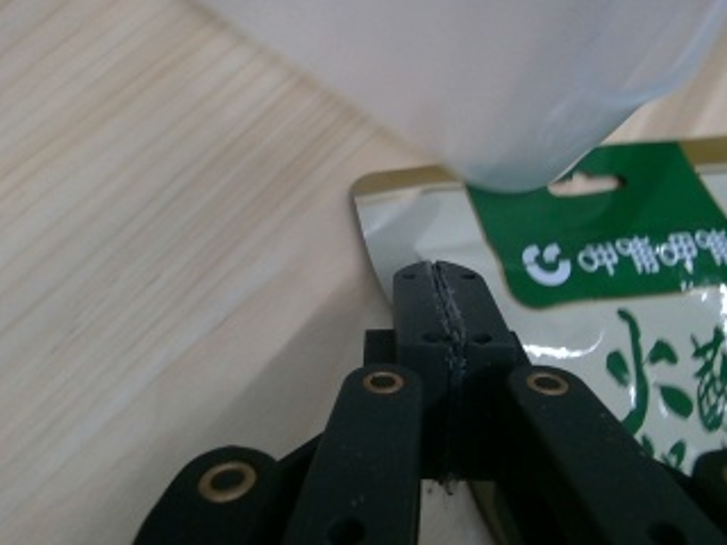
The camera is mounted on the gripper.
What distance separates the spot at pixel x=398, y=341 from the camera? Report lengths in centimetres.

approximately 7.9 cm

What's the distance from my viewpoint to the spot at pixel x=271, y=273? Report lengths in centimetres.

approximately 12.2 cm

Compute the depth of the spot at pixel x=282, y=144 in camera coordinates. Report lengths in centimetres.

approximately 13.4 cm

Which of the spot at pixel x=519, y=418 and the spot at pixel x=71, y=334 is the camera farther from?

the spot at pixel x=71, y=334

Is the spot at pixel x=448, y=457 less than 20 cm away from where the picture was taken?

yes

